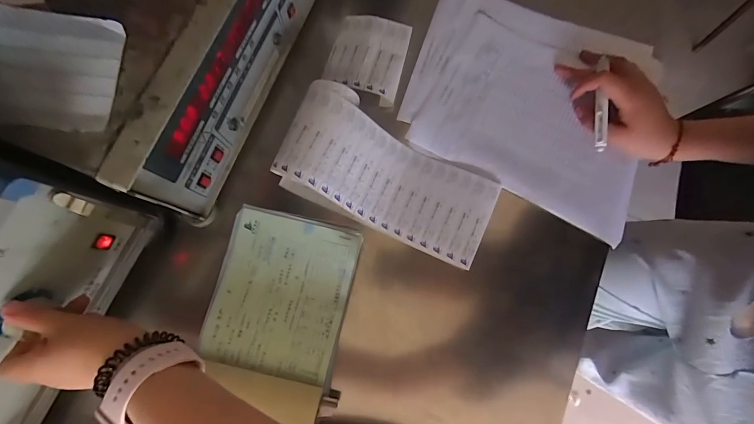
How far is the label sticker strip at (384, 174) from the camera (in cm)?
41.4
